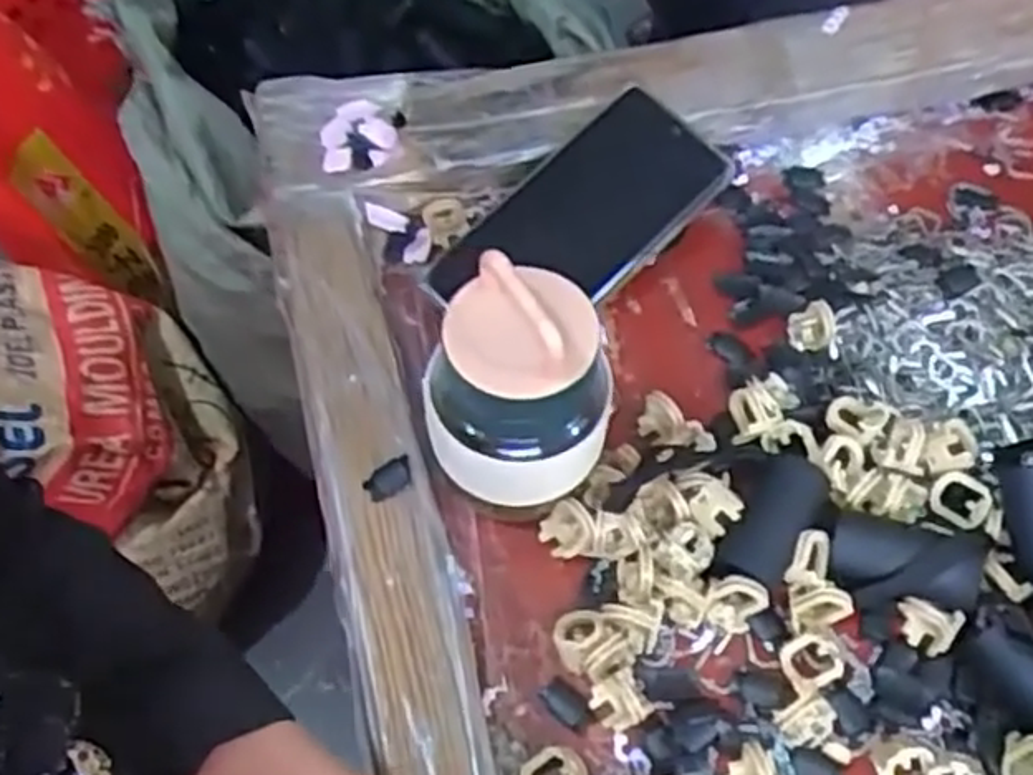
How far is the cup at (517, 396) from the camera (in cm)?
42.7
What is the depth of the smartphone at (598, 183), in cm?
54.5
